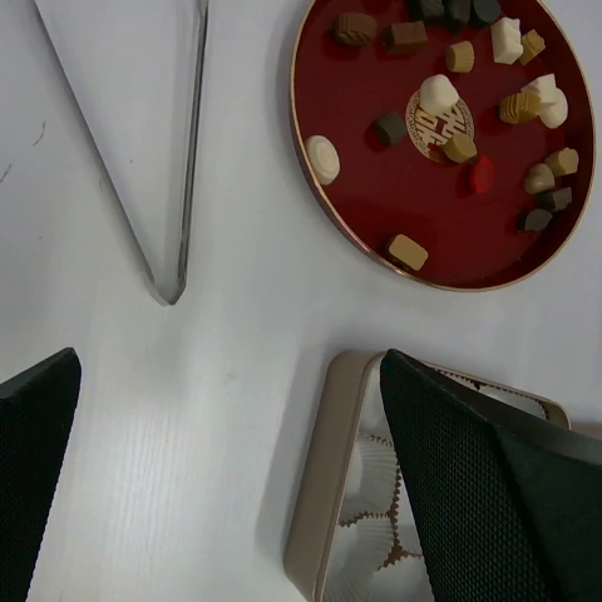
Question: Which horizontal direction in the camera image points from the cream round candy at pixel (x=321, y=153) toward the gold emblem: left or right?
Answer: Right.

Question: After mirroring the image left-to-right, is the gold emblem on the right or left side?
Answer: Left.

